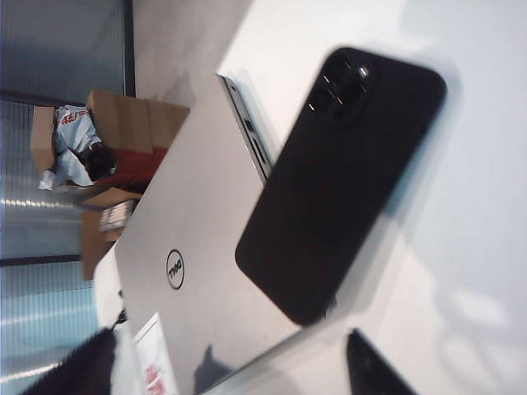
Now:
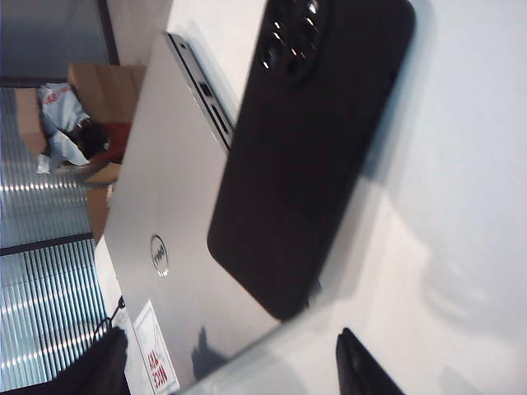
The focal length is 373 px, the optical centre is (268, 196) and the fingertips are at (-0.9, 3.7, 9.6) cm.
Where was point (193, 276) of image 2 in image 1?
[210, 288]
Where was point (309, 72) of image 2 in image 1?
[353, 121]
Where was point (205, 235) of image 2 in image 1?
[233, 249]
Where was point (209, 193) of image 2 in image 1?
[241, 214]
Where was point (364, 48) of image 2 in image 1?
[403, 109]
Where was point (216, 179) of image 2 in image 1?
[249, 202]
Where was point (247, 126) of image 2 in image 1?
[288, 159]
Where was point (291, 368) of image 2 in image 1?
[297, 380]
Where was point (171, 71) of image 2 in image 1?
[221, 107]
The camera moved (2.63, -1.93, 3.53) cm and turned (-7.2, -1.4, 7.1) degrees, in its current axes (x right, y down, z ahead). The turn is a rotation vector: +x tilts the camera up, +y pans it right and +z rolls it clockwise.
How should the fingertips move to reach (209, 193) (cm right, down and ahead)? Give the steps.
In image 1: (241, 214)
Lens distortion: small
With the camera's turn undone = (241, 214) rotated by (7.2, 1.4, -7.1) degrees = (250, 170)
Shift in x = 250 − 209 = 41 px
Pixels from centre = 250 − 268 = -18 px
Depth = (focal length × move right − pixels from centre × move ahead) / shift = (373 × 2.63 − (-18) × 3.53) / 41 = (980.99 − (-63.54)) / 41 = 1044.53 / 41 = 25.5 cm
Right of the camera = (x − centre x) × depth / focal length = (209 − 268) × 25.5 / 373 = -4.0 cm
Down from the camera = (y − centre y) × depth / focal length = (193 − 196) × 25.5 / 373 = -0.2 cm
Offset = (right, down, depth) − fingertips = (-4.0, -0.2, 25.5) − (-0.9, 3.7, 9.6) = (-3.1, -3.9, 15.9) cm
Between the fingers? no
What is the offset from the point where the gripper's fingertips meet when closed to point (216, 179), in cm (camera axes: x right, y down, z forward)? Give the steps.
In image 1: (249, 202)
Lens distortion: small
With the camera's turn undone = (249, 202) rotated by (7.2, 1.4, -7.1) degrees = (256, 157)
Shift in x = 256 − 216 = 40 px
Pixels from centre = 256 − 268 = -12 px
Depth = (focal length × move right − pixels from centre × move ahead) / shift = (373 × 2.63 − (-12) × 3.53) / 40 = (980.99 − (-42.36)) / 40 = 1023.35 / 40 = 25.6 cm
Right of the camera = (x − centre x) × depth / focal length = (216 − 268) × 25.6 / 373 = -3.6 cm
Down from the camera = (y − centre y) × depth / focal length = (179 − 196) × 25.6 / 373 = -1.2 cm
Offset = (right, down, depth) − fingertips = (-3.6, -1.2, 25.6) − (-0.9, 3.7, 9.6) = (-2.7, -4.9, 16.0) cm
Between the fingers? no
